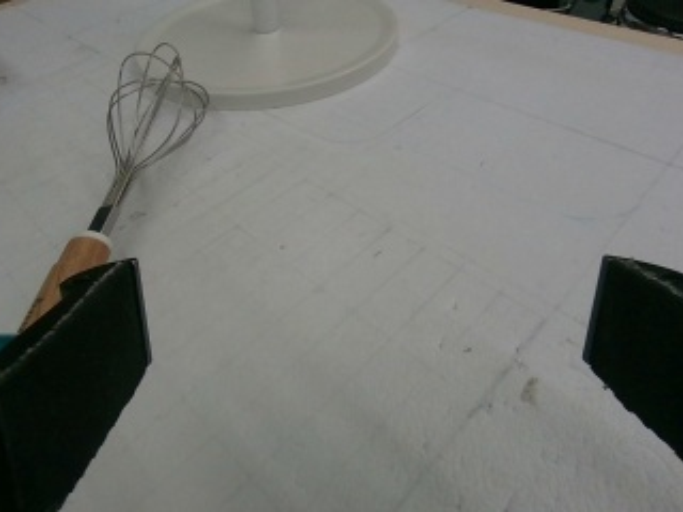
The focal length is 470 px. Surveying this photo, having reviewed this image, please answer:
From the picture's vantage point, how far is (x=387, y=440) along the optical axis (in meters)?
0.154

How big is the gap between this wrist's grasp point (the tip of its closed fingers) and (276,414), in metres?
0.074

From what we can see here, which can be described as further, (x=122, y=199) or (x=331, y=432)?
(x=122, y=199)

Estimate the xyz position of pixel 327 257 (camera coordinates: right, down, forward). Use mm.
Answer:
(-7, 0, 212)

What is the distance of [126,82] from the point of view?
0.343 meters

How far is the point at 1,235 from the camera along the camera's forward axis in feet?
0.758

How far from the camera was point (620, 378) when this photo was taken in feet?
0.282

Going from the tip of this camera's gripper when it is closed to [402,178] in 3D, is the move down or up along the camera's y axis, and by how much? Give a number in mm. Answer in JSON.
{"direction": "up", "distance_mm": 48}

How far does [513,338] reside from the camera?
0.588 feet

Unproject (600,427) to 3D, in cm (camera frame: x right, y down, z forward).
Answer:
(8.4, 5.6, 15.5)

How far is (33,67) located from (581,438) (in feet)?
1.483

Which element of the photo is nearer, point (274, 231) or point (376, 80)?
point (274, 231)

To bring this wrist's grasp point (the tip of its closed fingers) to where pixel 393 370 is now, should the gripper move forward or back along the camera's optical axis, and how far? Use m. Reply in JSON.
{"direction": "forward", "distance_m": 0.059}

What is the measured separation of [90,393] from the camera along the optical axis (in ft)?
0.224

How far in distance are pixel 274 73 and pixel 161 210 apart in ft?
0.449

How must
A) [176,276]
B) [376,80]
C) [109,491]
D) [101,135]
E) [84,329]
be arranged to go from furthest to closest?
[376,80] → [101,135] → [176,276] → [109,491] → [84,329]

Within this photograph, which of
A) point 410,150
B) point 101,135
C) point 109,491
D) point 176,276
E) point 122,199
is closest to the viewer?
point 109,491

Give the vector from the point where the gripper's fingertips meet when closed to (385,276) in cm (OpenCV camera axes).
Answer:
(1.6, 0.2, 9.0)

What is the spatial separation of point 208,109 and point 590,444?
0.916 feet

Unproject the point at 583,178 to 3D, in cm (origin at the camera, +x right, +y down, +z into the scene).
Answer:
(12.2, -4.0, 24.2)

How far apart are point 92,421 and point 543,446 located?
0.137m

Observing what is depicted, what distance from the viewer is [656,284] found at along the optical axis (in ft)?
0.254

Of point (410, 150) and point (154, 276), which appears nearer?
point (154, 276)

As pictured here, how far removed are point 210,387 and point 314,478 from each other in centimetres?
5.1

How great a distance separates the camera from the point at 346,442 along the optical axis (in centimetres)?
15.4

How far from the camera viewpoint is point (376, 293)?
0.644ft

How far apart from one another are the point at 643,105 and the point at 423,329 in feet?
0.709
